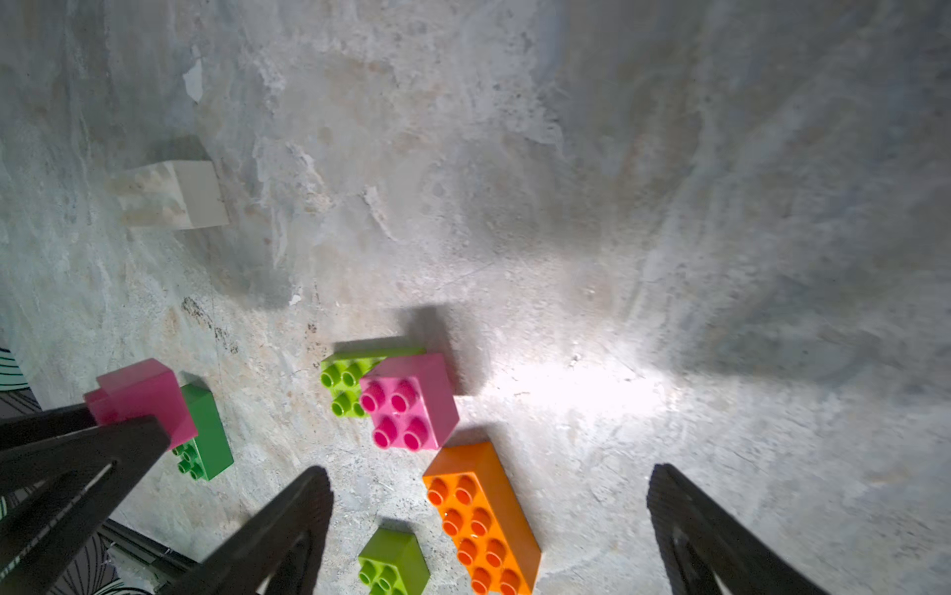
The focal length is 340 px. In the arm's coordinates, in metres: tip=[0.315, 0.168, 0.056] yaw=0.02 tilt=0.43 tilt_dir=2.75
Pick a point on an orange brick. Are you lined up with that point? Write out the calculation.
Orange brick: pixel (484, 515)
Spot straight below the gripper: (535, 383)
Gap right in the image: about -0.017 m
Gap up in the image: about -0.057 m
Image right, in the arm's axes = (cos(yaw), sin(yaw)) = (cos(0.02), sin(0.02)) = (1.000, 0.020)
Image up, in the arm's axes = (-sin(yaw), cos(yaw)) = (-0.020, 1.000)
Move = gap right * image right + gap up * image up = -0.017 * (1.000, 0.020) + (-0.057) * (-0.020, 1.000) = (-0.016, -0.057) m
Target = tip + move = (0.315, 0.168) + (-0.016, -0.057) = (0.299, 0.111) m
Distance to move = sqrt((-0.016)^2 + (-0.057)^2) = 0.059 m
Lined up (within 0.02 m)? 0.059 >= 0.02, so no
